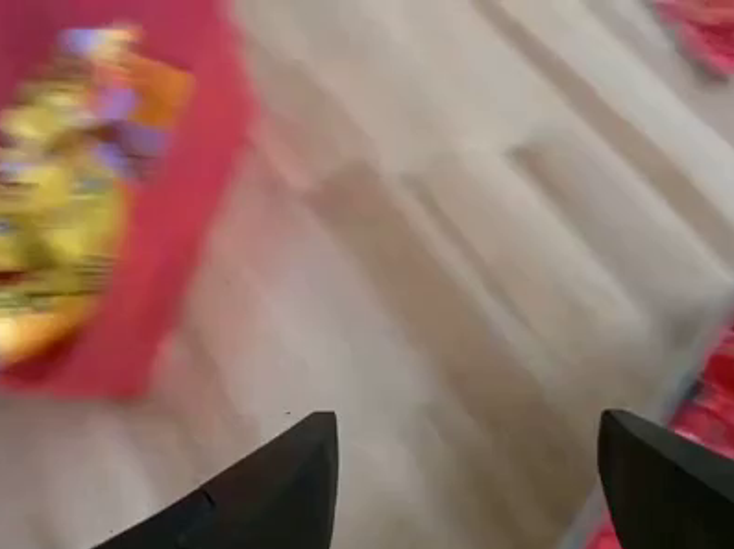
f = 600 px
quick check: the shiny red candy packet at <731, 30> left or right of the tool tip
Going by the photo, right.

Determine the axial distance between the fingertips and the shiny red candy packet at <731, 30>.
About 234 millimeters.

